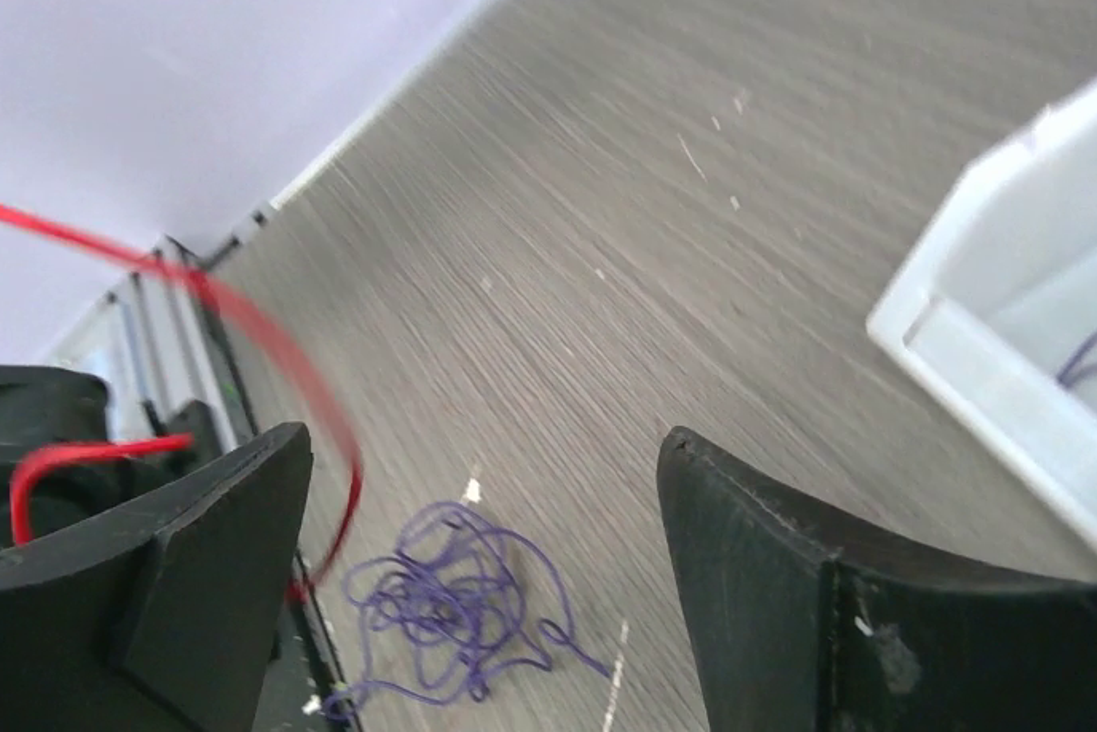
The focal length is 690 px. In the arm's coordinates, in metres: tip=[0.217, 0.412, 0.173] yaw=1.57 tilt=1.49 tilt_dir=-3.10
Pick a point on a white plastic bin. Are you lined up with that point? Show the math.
White plastic bin: pixel (1043, 260)
Going straight down, the gripper lands at: (677, 608)
Offset right in the picture ≈ 0.152 m
Offset up in the picture ≈ 0.092 m
Picture right, in the arm's axes = (cos(yaw), sin(yaw)) = (cos(1.57), sin(1.57)) = (0.001, 1.000)
Picture up, in the arm's axes = (-sin(yaw), cos(yaw)) = (-1.000, 0.001)
Move = offset right × picture right + offset up × picture up = 0.152 × (0.001, 1.000) + 0.092 × (-1.000, 0.001) = (-0.092, 0.152) m
Target = tip + move = (0.217, 0.412) + (-0.092, 0.152) = (0.125, 0.564) m
Distance to move = √((-0.092)² + 0.152²) = 0.178 m
Lined up (within 0.02 m)? 0.178 ≥ 0.02, so no
